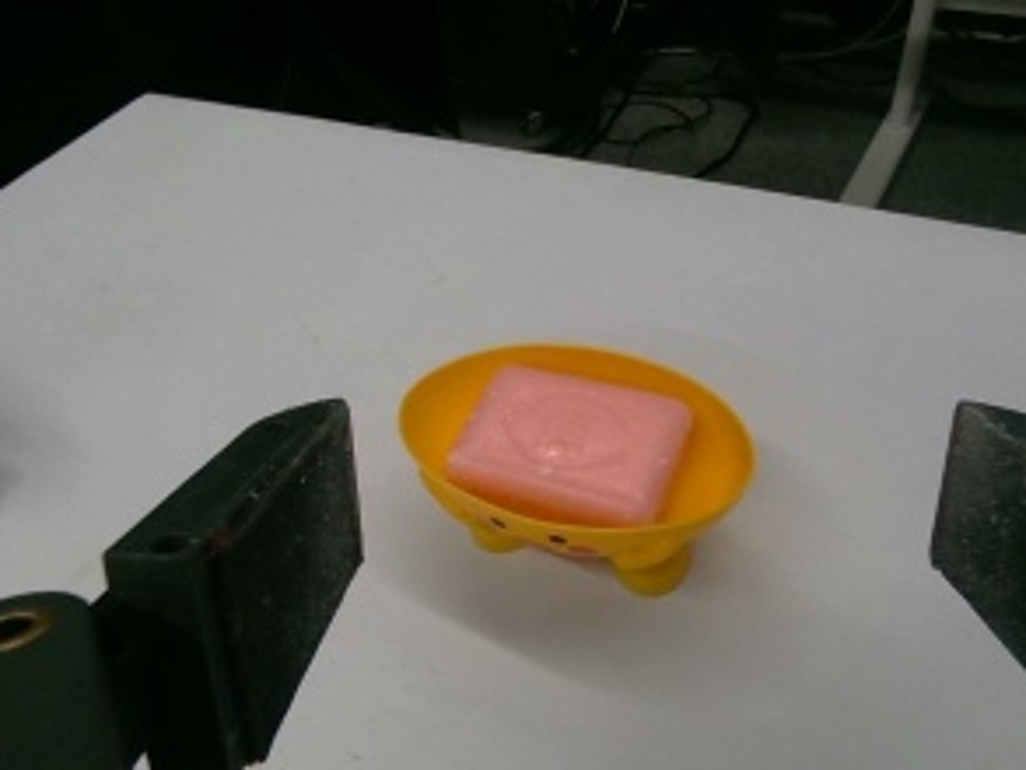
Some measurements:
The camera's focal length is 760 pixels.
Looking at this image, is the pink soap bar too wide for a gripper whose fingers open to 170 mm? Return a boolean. False
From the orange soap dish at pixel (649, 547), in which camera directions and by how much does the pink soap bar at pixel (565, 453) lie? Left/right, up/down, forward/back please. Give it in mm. 27 left, 29 up, 15 forward
